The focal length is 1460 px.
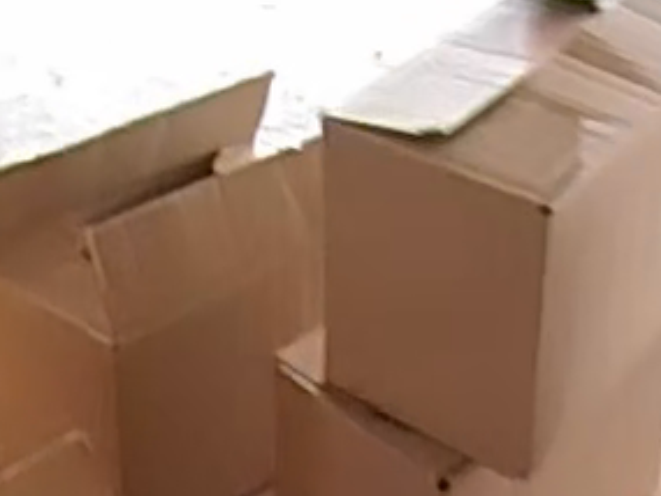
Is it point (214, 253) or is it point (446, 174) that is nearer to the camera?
point (446, 174)

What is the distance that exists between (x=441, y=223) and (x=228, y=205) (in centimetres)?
20.0

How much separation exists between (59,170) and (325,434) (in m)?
0.239

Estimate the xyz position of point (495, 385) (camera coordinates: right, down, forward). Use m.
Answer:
(0.078, 0.066, 0.690)

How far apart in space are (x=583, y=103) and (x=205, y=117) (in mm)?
325

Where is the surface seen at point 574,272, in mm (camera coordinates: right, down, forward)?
(112, 11, 665)

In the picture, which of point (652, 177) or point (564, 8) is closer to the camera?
point (652, 177)

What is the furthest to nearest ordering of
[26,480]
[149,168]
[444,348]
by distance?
[149,168] > [444,348] > [26,480]

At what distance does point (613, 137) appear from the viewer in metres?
0.660

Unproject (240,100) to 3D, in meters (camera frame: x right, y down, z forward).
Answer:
(-0.059, -0.096, 0.959)

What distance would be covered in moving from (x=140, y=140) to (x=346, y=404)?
9.75 inches

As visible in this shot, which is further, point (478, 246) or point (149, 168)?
point (149, 168)

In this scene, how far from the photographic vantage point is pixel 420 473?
730mm

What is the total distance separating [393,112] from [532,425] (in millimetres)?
163

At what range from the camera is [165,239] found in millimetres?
812

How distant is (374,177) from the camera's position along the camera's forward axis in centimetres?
68.9

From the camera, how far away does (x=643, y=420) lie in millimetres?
848

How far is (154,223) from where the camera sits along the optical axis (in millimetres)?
804

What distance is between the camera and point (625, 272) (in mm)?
736

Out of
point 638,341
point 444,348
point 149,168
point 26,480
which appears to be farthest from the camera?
point 149,168

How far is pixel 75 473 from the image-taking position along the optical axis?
2.069 feet

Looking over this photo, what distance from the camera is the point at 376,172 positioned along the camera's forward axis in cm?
68.7

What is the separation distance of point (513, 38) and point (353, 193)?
0.467 ft
